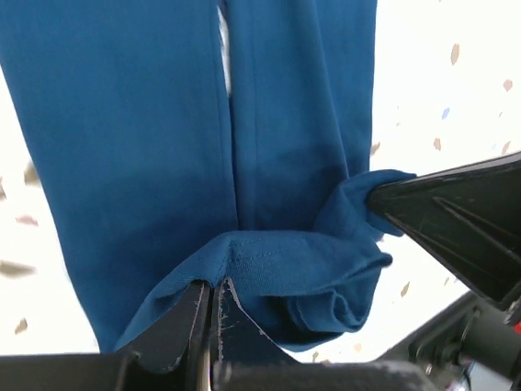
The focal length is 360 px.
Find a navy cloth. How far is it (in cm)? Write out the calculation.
Position in the image: (175, 189)
Opposite edges: (39, 175), (400, 172)
Size in the image = √((400 − 39)² + (175 − 172)²) = 361 px
Real size ≈ 18.4 cm
Distance from the camera = focal length × real size / size in the image = 360 × 18.4 / 361 = 18.3 cm
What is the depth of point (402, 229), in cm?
18.8
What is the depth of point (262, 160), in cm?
21.4
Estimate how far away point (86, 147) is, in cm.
16.4
